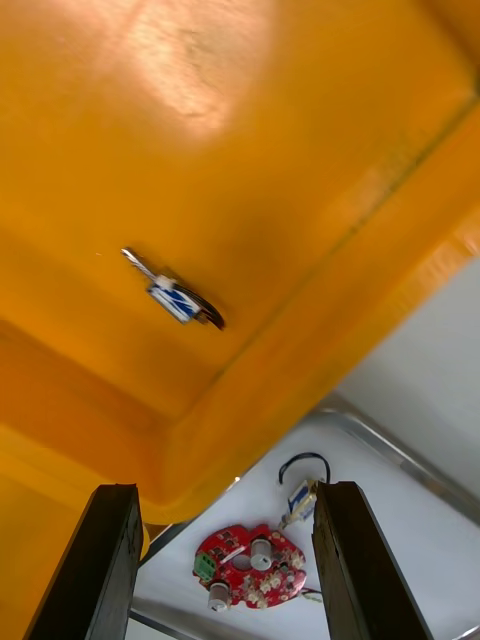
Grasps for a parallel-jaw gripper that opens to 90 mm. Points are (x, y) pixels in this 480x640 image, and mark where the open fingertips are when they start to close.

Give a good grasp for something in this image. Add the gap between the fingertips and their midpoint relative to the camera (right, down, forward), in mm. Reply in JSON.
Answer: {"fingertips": [[198, 546], [308, 549]], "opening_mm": 90, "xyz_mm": [19, 193, 316]}

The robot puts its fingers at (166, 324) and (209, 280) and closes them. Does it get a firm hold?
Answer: Yes

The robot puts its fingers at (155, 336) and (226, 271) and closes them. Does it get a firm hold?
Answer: Yes

